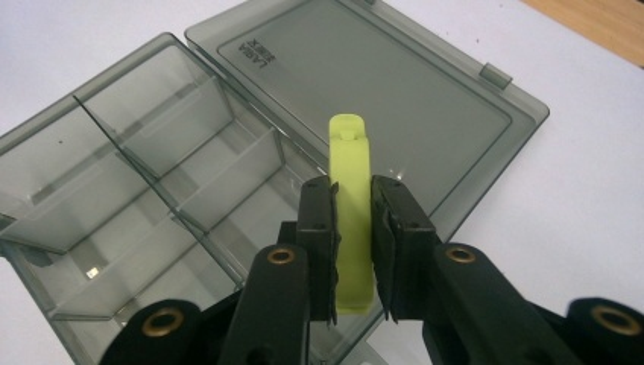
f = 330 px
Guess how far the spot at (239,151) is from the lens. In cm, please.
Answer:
21.1 cm
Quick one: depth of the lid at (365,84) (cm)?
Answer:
22.3 cm
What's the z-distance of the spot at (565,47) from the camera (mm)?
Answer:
241 mm
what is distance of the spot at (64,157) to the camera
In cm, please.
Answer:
20.7 cm
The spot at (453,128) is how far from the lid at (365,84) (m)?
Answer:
0.064 m
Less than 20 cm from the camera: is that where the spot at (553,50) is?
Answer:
No
